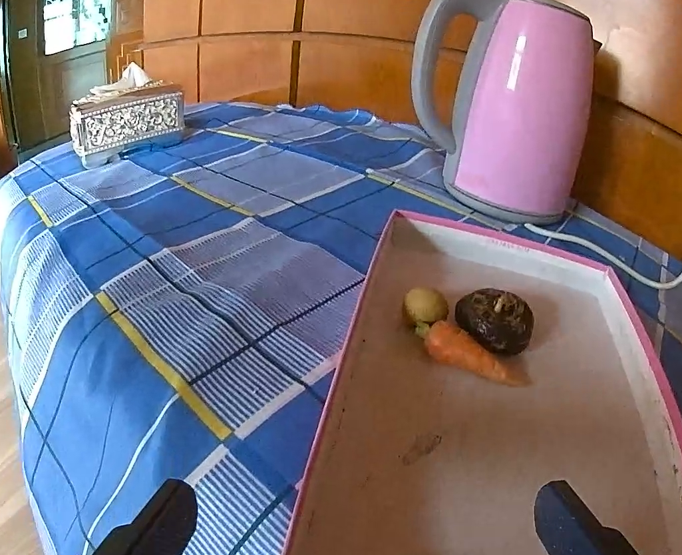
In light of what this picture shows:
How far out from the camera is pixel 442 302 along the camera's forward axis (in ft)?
0.748

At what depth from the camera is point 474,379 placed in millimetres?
205

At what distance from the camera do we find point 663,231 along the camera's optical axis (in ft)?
1.371

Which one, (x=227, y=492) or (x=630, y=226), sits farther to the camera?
(x=630, y=226)

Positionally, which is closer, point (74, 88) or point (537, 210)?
point (537, 210)

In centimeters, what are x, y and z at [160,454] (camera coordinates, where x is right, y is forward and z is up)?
(-8.5, 16.4, -7.8)

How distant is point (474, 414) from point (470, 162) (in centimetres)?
27.8

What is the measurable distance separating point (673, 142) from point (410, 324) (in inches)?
17.82

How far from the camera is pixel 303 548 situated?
12.1 centimetres

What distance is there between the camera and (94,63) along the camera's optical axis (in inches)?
117.17

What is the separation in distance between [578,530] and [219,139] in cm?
61.7

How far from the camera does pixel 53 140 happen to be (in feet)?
9.622

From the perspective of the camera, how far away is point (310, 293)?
26.0 cm

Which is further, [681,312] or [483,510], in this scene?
[681,312]

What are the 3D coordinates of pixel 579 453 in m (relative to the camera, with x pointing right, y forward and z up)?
(0.121, 0.166, -0.083)

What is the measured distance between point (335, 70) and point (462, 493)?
2.387 feet

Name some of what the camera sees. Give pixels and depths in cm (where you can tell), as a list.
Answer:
- pink-edged tray [661,364]
- carrot [474,354]: 20.1 cm

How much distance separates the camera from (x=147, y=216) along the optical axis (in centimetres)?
35.3
